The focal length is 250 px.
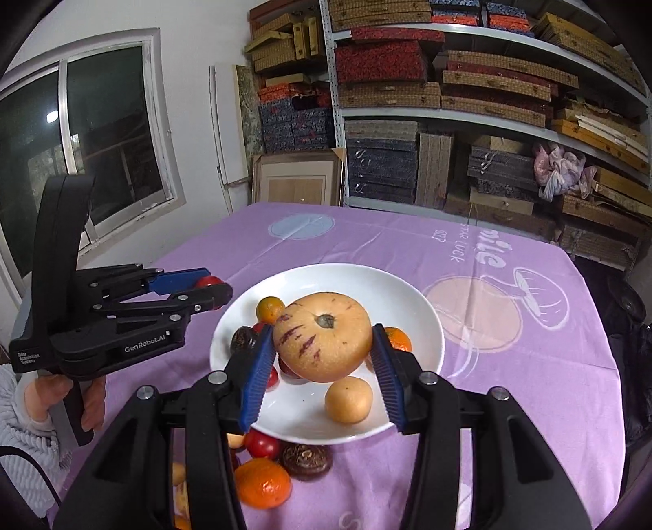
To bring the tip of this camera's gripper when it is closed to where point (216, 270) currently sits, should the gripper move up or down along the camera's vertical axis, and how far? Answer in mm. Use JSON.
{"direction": "up", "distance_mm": 32}

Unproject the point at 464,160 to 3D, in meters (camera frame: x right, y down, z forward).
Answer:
(0.744, -0.566, 1.073)

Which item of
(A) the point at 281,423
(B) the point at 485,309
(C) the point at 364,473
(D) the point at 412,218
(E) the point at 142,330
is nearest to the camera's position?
(E) the point at 142,330

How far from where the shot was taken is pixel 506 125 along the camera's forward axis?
765mm

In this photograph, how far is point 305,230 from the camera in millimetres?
576

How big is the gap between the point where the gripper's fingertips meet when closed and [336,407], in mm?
105

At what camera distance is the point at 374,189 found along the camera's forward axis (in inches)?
52.81

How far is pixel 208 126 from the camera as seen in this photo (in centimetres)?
123.0

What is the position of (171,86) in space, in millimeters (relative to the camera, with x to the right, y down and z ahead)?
(-843, -1015, 921)

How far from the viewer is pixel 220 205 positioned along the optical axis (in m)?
1.496

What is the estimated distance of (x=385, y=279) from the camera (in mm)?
336

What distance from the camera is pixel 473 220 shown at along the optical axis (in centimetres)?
106.3

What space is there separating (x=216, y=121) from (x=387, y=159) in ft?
3.449

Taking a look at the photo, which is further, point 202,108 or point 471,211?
point 202,108

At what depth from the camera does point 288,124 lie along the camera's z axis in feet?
4.657

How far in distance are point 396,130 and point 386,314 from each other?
1.142 metres

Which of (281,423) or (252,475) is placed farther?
(281,423)

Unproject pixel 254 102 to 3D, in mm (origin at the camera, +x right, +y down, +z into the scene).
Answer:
(-467, -1134, 1399)

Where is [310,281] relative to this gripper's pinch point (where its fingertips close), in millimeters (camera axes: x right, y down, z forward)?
(-18, -17, 236)

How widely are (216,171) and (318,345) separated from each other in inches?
62.26

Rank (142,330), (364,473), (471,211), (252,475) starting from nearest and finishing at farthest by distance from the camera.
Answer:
(142,330), (252,475), (364,473), (471,211)

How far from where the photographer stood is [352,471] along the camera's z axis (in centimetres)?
16.2

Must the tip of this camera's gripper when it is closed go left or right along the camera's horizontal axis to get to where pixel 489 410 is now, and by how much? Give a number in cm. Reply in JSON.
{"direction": "right", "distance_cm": 5.1}

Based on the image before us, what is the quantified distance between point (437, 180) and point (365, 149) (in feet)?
1.388

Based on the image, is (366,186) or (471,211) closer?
(471,211)

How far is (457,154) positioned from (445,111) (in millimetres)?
265

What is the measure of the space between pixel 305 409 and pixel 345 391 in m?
0.050
